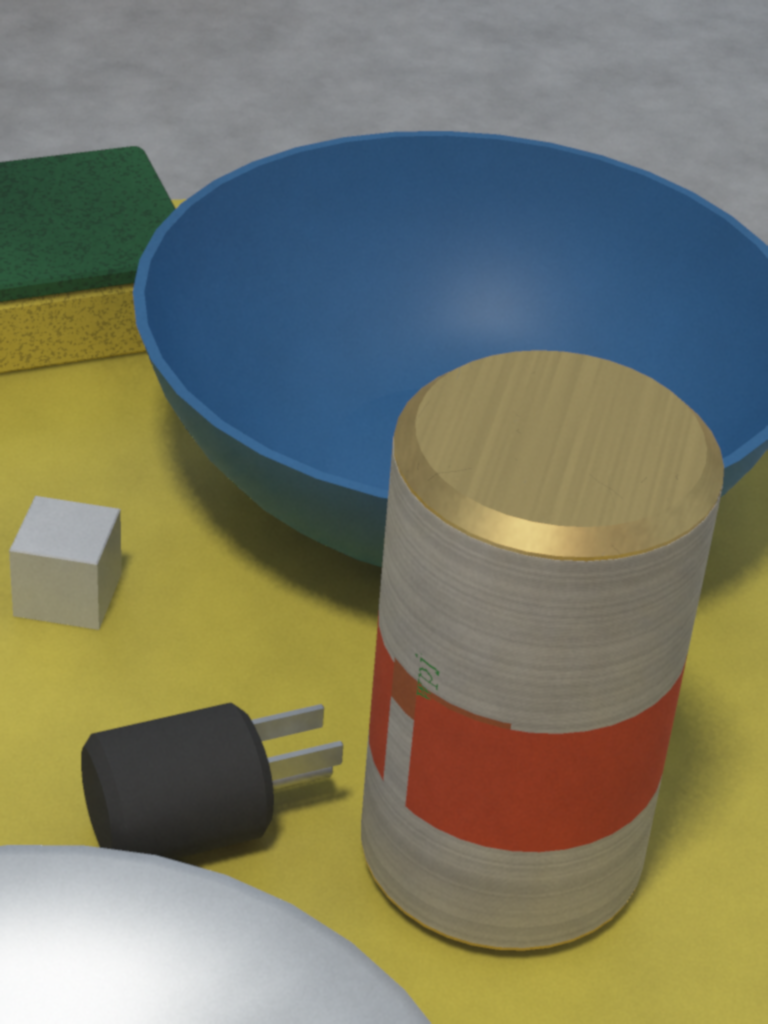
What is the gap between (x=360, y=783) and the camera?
512mm

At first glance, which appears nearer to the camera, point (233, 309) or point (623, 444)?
point (623, 444)

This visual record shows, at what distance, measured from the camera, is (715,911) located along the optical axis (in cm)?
48.8

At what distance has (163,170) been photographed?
2.083m

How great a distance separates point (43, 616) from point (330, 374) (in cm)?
12.8

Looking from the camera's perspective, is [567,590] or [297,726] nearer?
[567,590]

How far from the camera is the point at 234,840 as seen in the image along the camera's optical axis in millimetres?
484

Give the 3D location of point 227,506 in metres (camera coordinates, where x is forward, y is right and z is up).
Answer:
(0.591, -0.043, 0.002)

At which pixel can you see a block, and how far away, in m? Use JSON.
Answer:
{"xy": [66, 562], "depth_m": 0.535}

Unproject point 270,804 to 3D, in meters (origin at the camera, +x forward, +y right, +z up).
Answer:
(0.482, -0.026, -0.066)

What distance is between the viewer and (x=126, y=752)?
474mm

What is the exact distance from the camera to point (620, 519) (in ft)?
1.318

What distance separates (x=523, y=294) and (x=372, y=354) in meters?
0.050

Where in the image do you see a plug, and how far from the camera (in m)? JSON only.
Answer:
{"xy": [195, 778], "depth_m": 0.473}

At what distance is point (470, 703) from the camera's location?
42.7 centimetres

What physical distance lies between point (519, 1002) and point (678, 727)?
9.8cm

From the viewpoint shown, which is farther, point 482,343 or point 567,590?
point 482,343

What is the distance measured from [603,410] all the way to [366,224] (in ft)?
0.749

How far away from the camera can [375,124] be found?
2.182m
